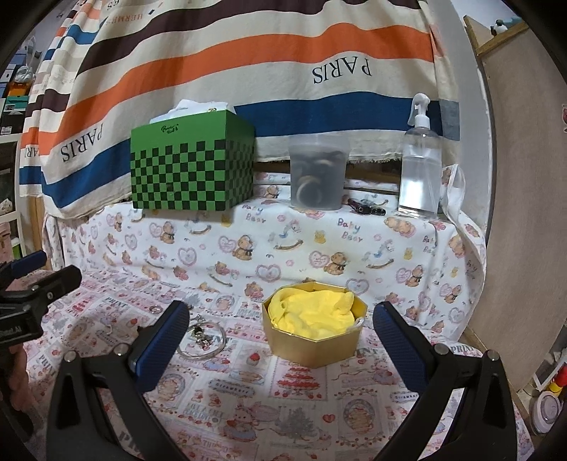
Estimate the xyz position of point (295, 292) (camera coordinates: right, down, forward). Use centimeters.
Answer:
(1.8, 7.2, 28.8)

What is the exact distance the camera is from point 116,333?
7.84 inches

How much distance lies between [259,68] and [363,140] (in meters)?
0.221

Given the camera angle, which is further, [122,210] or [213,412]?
[122,210]

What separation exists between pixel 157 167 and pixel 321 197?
0.238m

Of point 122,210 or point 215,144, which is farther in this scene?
point 122,210

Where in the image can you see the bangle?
(202, 340)

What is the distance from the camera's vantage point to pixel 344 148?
0.269 meters

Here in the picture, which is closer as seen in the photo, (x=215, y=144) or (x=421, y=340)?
(x=421, y=340)

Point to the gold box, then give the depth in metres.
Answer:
(315, 344), 0.187 metres

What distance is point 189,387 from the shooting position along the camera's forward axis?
0.515 ft

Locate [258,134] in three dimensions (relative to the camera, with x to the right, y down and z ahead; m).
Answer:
(-0.042, -0.185, 0.350)

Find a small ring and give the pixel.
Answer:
(155,309)

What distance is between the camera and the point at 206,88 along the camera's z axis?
315mm

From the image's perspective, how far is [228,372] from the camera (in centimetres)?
18.3

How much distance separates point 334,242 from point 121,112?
1.413 ft

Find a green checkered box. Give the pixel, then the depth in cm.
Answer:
(191, 163), 25.4 cm

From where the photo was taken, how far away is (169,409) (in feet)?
0.413

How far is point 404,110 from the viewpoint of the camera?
284 mm

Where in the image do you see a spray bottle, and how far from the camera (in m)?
(420,163), 0.277 m

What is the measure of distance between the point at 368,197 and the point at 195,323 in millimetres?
342

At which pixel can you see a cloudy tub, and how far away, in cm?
[317, 174], 28.0 cm

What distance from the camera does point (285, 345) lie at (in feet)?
0.670
